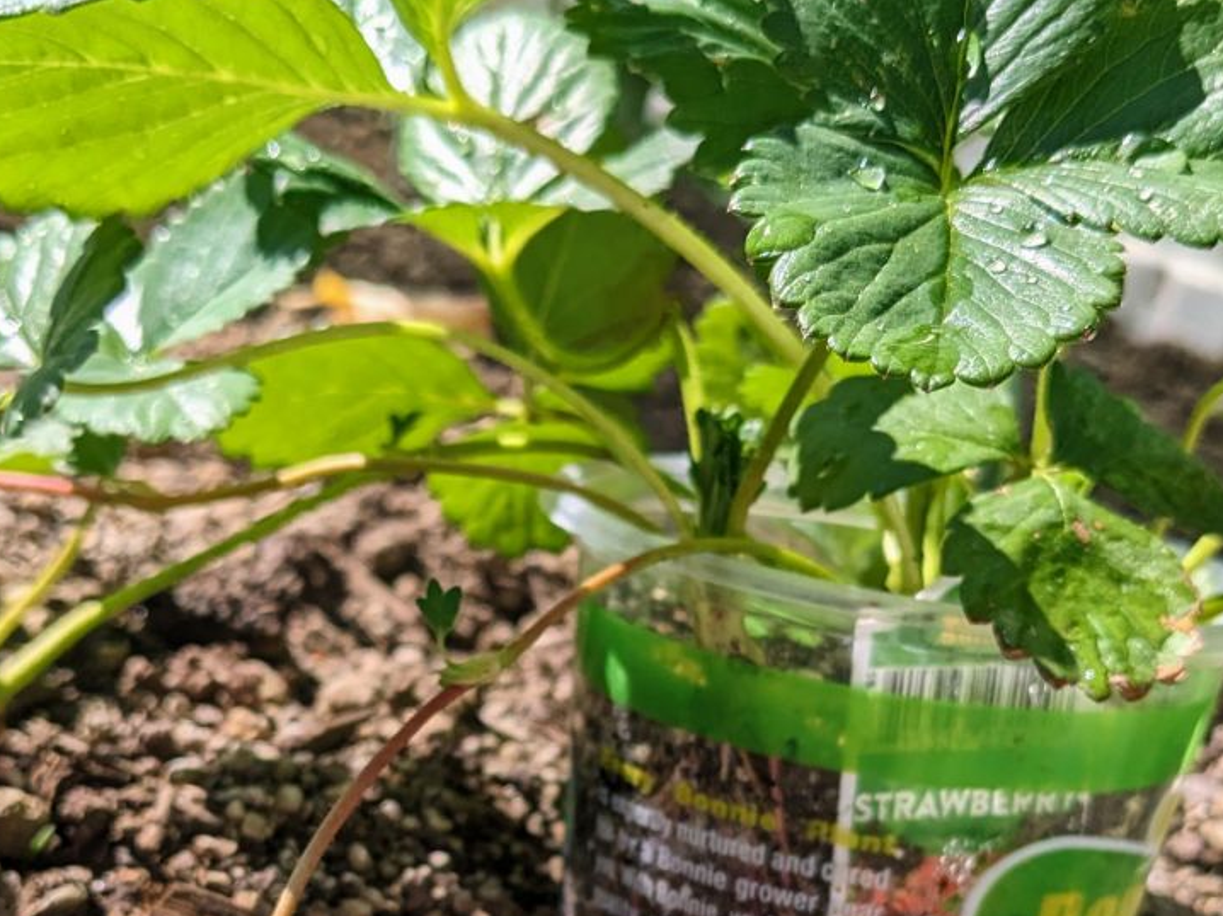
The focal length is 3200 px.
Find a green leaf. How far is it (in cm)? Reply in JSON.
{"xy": [1027, 97], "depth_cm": 37.5}
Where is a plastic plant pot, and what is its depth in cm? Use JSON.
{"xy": [850, 884], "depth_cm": 41.7}
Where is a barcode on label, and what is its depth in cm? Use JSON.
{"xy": [973, 687], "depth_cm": 40.5}
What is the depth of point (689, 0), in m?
0.395
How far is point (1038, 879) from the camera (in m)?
0.420
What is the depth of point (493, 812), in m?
0.502
